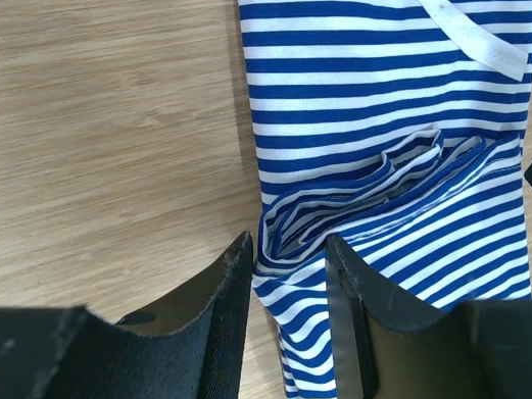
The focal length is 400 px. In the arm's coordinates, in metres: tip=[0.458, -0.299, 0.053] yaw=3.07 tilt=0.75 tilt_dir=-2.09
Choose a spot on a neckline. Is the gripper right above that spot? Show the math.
Neckline: at (484, 47)
Spot straight below the gripper: (282, 232)
Offset right in the image: about 0.092 m
Offset up in the image: about 0.074 m
Image right, in the arm's axes = (cos(yaw), sin(yaw)) = (cos(3.07), sin(3.07)) = (-0.997, 0.072)
Image up, in the arm's axes = (-sin(yaw), cos(yaw)) = (-0.072, -0.997)
Move = offset right * image right + offset up * image up = 0.092 * (-0.997, 0.072) + 0.074 * (-0.072, -0.997) = (-0.097, -0.067) m
Goal = tip + move = (0.458, -0.299) + (-0.097, -0.067) = (0.361, -0.366) m
Distance to move = sqrt((-0.097)^2 + (-0.067)^2) = 0.118 m
Lined up (within 0.02 m)? 0.118 >= 0.02, so no
